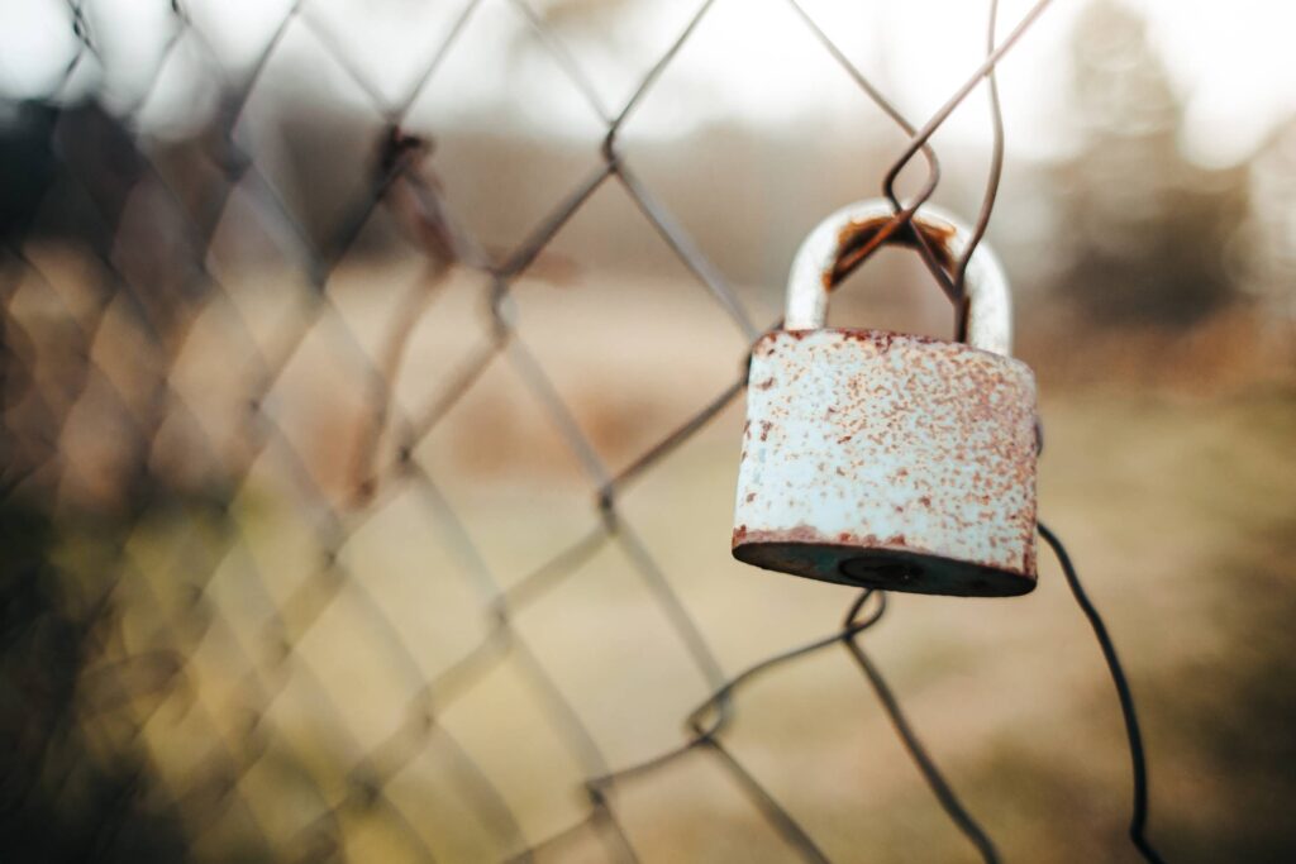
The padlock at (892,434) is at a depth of 18 centimeters.
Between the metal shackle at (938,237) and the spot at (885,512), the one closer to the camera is the spot at (885,512).
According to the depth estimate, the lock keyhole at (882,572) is 19 centimeters from the camera.
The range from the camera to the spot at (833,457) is 18 centimeters.
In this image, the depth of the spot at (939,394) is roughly 18 centimeters.
